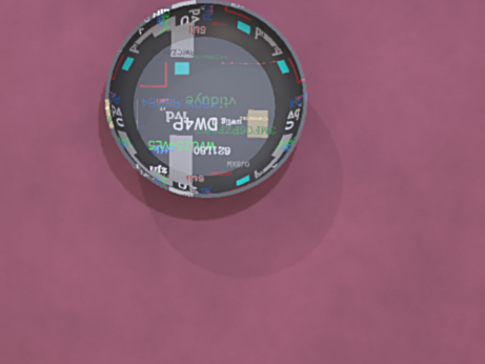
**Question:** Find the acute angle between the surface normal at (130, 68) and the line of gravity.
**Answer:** 47°.

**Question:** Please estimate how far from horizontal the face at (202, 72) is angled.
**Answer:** 0°.

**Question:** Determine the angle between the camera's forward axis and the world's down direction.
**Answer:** 9°.

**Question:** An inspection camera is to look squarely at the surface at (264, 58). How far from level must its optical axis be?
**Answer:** 50°.

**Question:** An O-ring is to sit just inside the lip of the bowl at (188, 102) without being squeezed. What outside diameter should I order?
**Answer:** 14cm.

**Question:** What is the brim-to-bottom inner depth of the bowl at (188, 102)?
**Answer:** 3cm.

